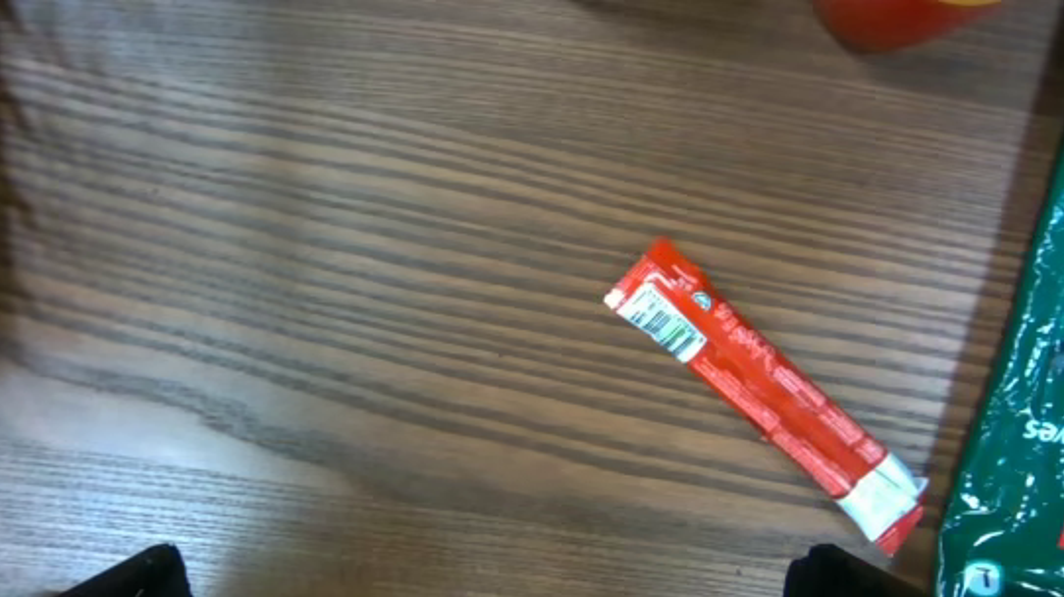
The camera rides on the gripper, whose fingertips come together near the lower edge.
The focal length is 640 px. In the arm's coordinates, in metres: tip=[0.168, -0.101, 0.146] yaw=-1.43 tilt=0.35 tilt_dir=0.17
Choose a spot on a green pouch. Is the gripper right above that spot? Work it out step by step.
Green pouch: pixel (1033, 537)
Spot straight below the gripper: (501, 399)
Gap right in the image ≈ 0.208 m
Gap up in the image ≈ -0.049 m
Image right, in the arm's axes = (cos(yaw), sin(yaw)) = (cos(-1.43), sin(-1.43)) = (0.140, -0.990)
Image up, in the arm's axes = (-sin(yaw), cos(yaw)) = (0.990, 0.140)
Move = gap right × image right + gap up × image up = 0.208 × (0.140, -0.990) + (-0.049) × (0.990, 0.140) = (-0.019, -0.213) m
New position = tip + move = (0.168, -0.101) + (-0.019, -0.213) = (0.149, -0.314) m
Length of the move = √((-0.019)² + (-0.213)²) = 0.214 m
Lined up (within 0.02 m)? 0.214 ≥ 0.02, so no
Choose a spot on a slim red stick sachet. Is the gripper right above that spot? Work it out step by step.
Slim red stick sachet: pixel (662, 297)
Spot straight below the gripper: (501, 399)
Gap right in the image ≈ 0.061 m
Gap up in the image ≈ 0.042 m
Image right, in the arm's axes = (cos(yaw), sin(yaw)) = (cos(-1.43), sin(-1.43)) = (0.140, -0.990)
Image up, in the arm's axes = (-sin(yaw), cos(yaw)) = (0.990, 0.140)
Move = gap right × image right + gap up × image up = 0.061 × (0.140, -0.990) + 0.042 × (0.990, 0.140) = (0.050, -0.055) m
New position = tip + move = (0.168, -0.101) + (0.050, -0.055) = (0.218, -0.156) m
Length of the move = √(0.050² + (-0.055)²) = 0.074 m
Lined up (within 0.02 m)? 0.074 ≥ 0.02, so no
